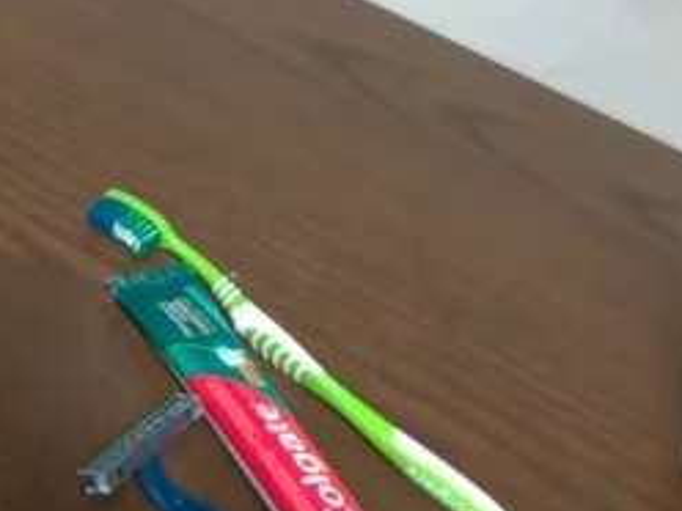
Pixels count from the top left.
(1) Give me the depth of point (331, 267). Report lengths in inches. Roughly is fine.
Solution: around 15 inches
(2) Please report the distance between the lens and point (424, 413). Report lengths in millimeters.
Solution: around 337 millimeters
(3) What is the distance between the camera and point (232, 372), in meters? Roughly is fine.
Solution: around 0.29 meters
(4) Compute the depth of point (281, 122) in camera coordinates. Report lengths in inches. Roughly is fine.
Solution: around 17 inches
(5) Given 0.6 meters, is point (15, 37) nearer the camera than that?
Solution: yes
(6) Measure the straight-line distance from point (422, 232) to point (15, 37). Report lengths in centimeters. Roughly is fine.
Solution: around 21 centimeters
